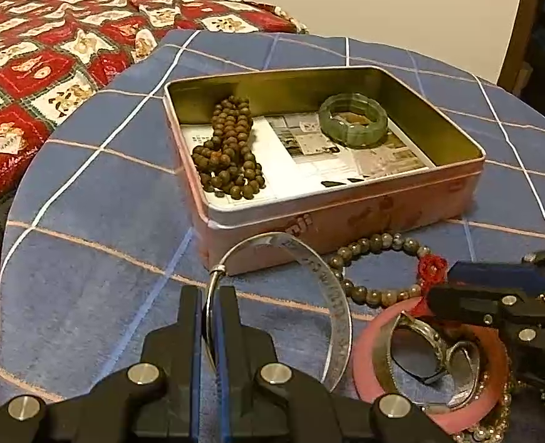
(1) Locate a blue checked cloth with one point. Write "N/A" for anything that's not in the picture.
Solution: (99, 267)
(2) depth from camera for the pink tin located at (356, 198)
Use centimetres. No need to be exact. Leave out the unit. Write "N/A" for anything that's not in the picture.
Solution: 21
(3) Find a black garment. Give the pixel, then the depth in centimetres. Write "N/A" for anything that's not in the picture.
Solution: N/A
